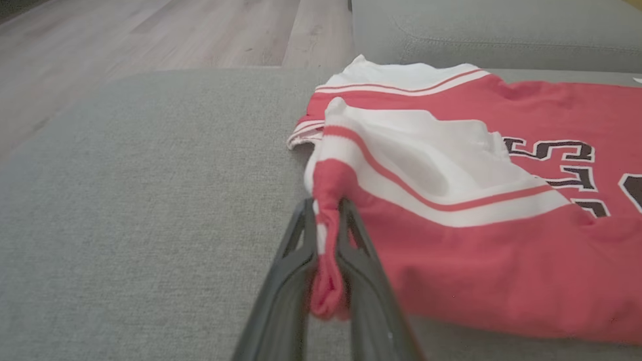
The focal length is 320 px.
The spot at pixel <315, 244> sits 3.4 in from the camera.
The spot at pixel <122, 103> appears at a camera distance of 12.1 in.
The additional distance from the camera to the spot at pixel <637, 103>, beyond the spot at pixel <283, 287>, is 7.7 in.
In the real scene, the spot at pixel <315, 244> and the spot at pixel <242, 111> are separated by 8.6 in, point to point.
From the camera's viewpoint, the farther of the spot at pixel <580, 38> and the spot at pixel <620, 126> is the spot at pixel <580, 38>.
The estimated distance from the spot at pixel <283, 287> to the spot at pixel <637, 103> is 14.2 in.
